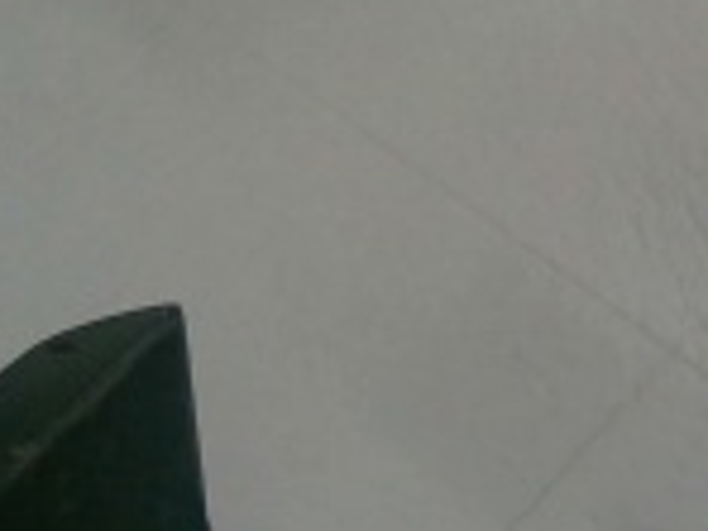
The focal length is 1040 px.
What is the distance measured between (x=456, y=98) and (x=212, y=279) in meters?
0.067

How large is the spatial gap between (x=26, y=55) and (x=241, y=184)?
0.269ft

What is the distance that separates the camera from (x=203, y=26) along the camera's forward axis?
278 millimetres

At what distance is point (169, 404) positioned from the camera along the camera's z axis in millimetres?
87

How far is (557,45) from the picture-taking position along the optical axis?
9.38 inches

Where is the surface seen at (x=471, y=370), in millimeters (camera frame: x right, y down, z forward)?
(23, 21, 202)

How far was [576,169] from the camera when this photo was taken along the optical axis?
0.717 feet

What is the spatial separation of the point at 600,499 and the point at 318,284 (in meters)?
0.077

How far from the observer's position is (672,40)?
0.229m

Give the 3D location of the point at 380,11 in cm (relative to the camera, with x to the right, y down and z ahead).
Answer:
(0.8, -6.2, 26.2)

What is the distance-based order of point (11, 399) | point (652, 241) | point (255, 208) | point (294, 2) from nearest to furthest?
point (11, 399), point (652, 241), point (255, 208), point (294, 2)

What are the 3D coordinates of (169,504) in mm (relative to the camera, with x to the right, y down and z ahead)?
(-14, 19, 87)

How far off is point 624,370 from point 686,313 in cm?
1.7

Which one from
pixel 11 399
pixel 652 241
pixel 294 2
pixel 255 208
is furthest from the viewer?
pixel 294 2

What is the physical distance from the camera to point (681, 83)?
0.727 ft

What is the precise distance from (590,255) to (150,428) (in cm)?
13.9

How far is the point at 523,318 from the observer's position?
8.06 inches

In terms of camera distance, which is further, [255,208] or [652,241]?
[255,208]

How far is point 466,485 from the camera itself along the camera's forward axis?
19.1cm

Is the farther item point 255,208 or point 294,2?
point 294,2

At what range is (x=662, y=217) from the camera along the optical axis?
20.6 cm

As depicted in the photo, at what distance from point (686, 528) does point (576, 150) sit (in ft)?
0.283
